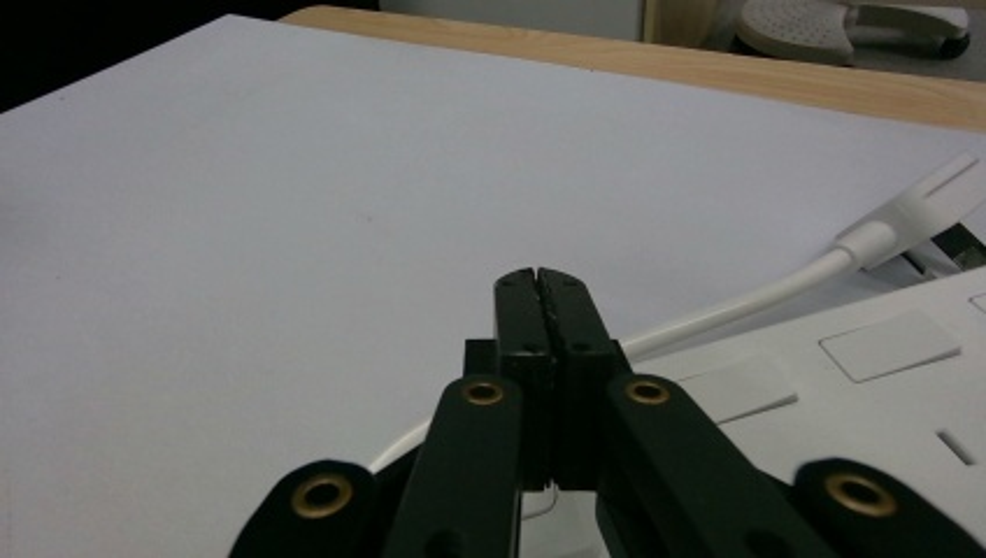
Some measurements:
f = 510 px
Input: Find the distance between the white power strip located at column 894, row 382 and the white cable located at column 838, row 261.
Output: Roughly 47 millimetres.
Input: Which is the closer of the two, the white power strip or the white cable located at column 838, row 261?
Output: The white power strip is the nearer one.
